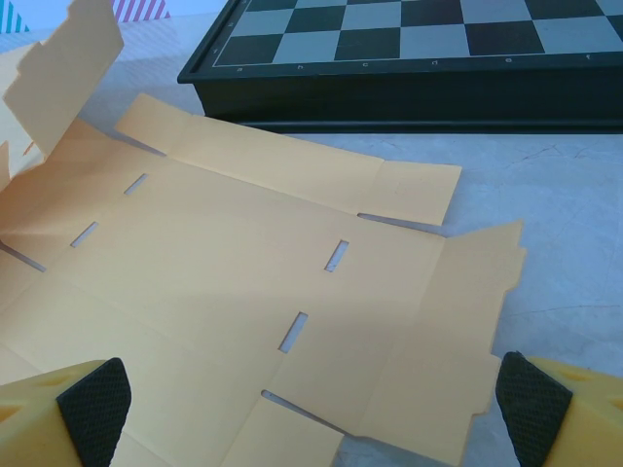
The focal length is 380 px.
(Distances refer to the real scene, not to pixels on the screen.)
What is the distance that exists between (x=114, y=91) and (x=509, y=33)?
1.003 ft

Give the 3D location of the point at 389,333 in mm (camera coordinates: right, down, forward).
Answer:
(36, 43, 167)

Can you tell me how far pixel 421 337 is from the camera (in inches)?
6.45

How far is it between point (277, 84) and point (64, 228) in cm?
15.9

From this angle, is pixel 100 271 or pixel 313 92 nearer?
pixel 100 271

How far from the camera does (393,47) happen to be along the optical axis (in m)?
0.24

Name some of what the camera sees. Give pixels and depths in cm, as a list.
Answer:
- chessboard [409,98]: 23.2 cm
- cardboard [224,243]: 21.0 cm

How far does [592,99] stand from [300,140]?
0.561 feet

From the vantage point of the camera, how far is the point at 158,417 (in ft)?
0.51

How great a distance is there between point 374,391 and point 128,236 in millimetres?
161

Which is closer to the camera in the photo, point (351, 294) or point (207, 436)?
point (207, 436)

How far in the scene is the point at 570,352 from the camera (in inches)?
6.00

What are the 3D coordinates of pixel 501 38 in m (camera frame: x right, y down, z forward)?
(0.117, -0.118, 0.227)

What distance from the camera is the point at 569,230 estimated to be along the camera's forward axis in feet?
0.61

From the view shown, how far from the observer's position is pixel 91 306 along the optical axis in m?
0.20

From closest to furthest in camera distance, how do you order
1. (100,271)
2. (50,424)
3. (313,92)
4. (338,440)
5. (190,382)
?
(50,424)
(338,440)
(190,382)
(100,271)
(313,92)

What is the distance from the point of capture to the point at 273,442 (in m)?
0.14

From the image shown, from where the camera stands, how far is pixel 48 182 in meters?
0.26
